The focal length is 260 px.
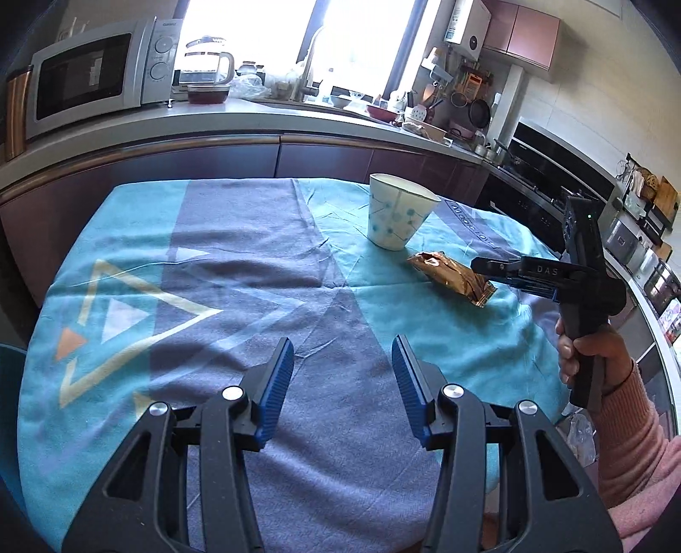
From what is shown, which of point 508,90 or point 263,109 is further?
point 508,90

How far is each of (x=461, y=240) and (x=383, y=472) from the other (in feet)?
1.245

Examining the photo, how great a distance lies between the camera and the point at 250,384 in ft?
0.273

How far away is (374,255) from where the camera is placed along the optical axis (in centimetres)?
30.3

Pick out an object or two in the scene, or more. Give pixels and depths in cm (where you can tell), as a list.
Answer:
- kitchen counter [256, 115]: 47.5 cm
- wrapper [447, 275]: 27.1 cm
- cloth [256, 277]: 22.1 cm
- cup [398, 213]: 28.9 cm
- glass kettle [207, 64]
- microwave [98, 77]

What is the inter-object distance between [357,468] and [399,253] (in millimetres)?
252

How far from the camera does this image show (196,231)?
242 millimetres

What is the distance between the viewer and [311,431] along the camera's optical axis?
0.444ft

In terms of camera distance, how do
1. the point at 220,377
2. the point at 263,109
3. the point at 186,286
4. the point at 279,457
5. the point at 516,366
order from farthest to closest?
the point at 263,109
the point at 516,366
the point at 186,286
the point at 220,377
the point at 279,457

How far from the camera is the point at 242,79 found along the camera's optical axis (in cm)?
73.6

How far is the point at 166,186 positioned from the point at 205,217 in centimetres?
11.7

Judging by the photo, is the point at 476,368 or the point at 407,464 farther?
the point at 476,368

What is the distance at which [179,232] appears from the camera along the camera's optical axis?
0.769 feet

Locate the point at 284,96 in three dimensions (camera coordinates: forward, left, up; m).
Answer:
(0.886, 0.240, 0.747)

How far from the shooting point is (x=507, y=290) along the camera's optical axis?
0.329 m

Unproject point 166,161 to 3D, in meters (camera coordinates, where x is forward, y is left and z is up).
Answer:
(0.405, 0.356, 0.231)

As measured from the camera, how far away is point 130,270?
17.6 centimetres

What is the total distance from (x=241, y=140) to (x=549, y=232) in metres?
1.651
